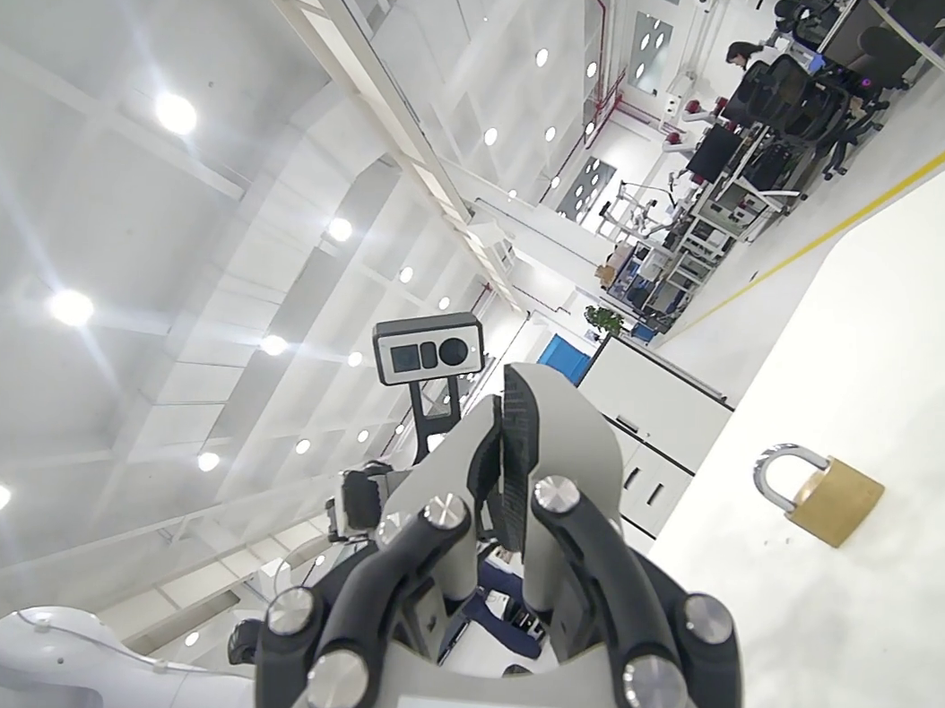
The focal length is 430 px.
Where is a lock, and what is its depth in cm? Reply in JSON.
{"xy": [836, 498], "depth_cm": 23.9}
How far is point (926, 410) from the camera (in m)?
0.233
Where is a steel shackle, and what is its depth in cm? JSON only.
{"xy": [776, 453], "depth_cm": 25.2}
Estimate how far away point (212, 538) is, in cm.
480.6
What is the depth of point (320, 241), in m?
3.878
